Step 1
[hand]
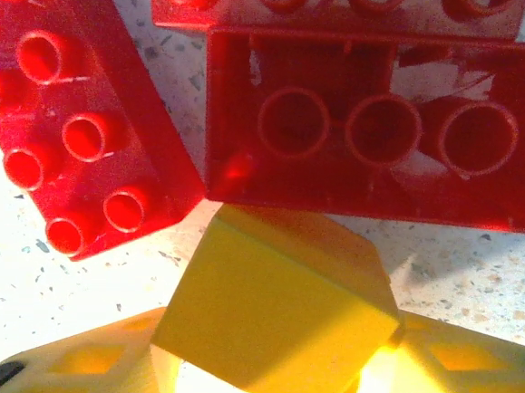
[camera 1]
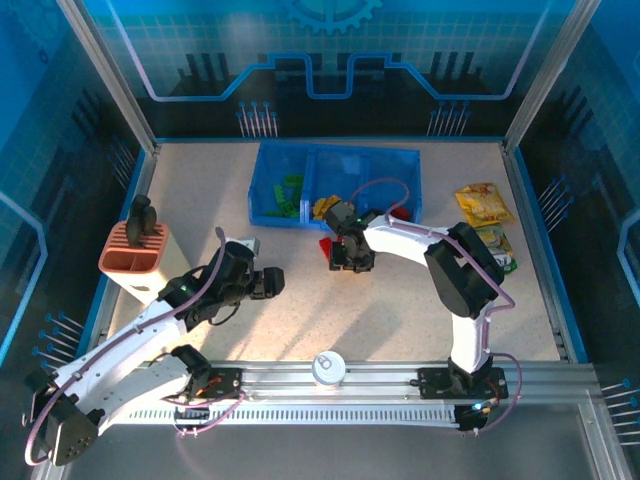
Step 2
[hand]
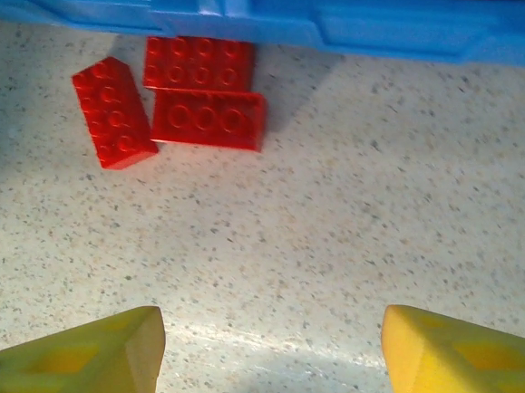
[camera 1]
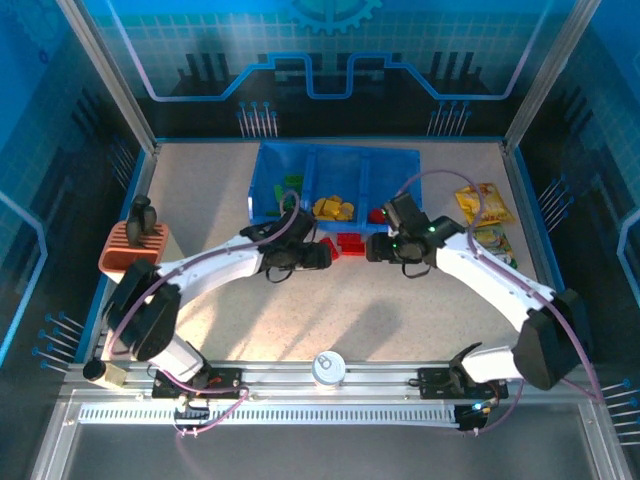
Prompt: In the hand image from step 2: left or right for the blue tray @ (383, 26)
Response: right

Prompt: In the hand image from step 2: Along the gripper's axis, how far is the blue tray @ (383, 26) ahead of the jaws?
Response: 10.4 cm

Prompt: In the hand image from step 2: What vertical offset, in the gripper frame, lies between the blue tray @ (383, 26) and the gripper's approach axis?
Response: up 6.9 cm

